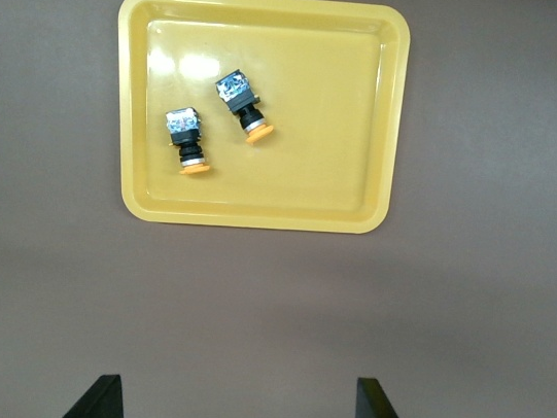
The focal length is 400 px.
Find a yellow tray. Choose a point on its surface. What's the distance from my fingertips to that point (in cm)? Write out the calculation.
Where the fingertips would meet: pixel (243, 386), depth ≈ 16.4 cm
Yellow tray: pixel (144, 203), depth ≈ 50.4 cm
Forward = object depth − fingertip depth = 50.4 − 16.4 = 34.0 cm
Right of the fingertips ≈ -14.7 cm
Down from the fingertips ≈ -10.8 cm
Distance = √(forward² + right² + down²) = √(34.0² + (-14.7)² + (-10.8)²) = 38.6 cm
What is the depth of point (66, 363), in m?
0.568
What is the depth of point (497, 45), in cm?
48.3
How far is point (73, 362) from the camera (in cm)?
56.7
